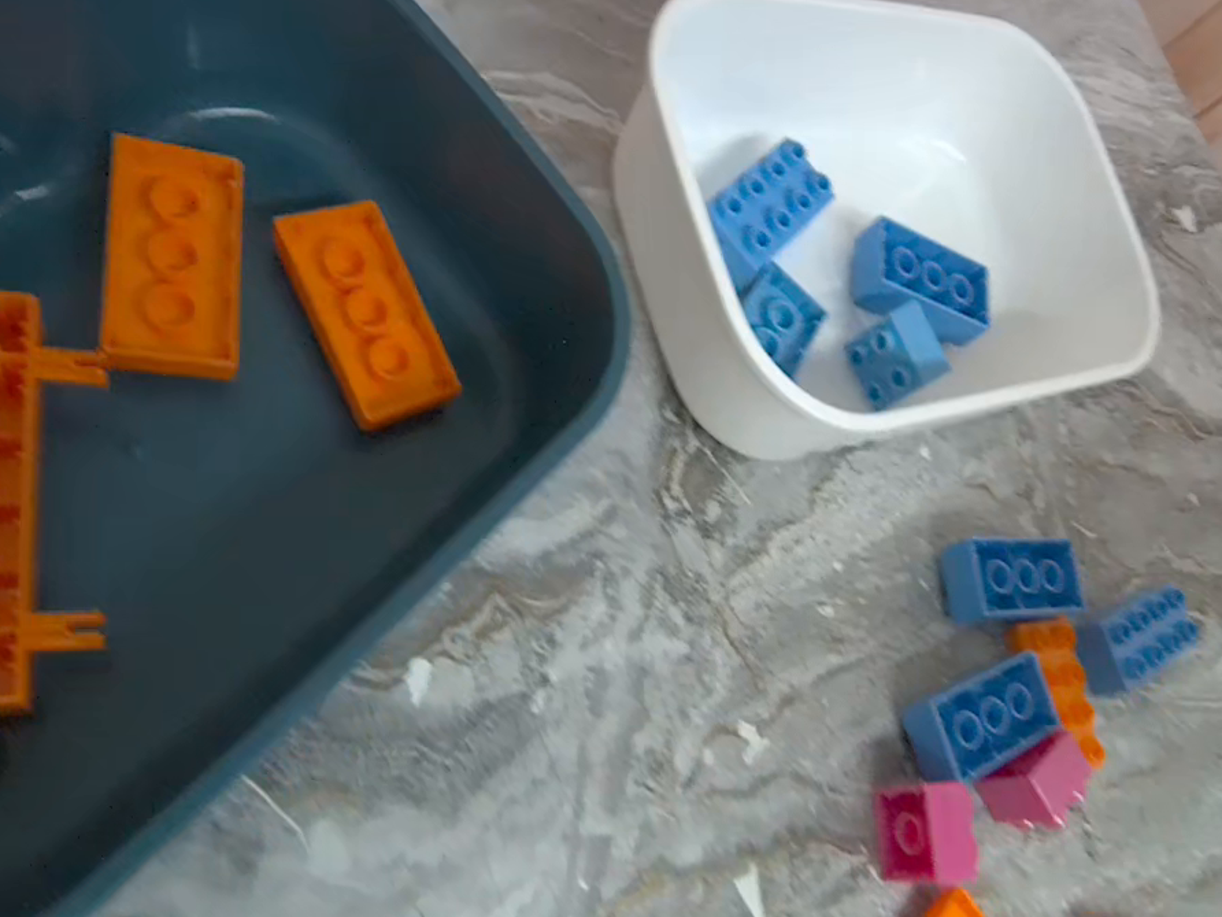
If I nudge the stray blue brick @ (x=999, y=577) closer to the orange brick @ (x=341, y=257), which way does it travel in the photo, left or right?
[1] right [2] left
2

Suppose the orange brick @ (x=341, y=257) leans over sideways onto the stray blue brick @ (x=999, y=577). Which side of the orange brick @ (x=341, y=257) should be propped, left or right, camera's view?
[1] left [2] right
2

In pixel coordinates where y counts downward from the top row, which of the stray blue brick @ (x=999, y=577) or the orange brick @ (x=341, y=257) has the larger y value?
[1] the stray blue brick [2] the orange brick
1

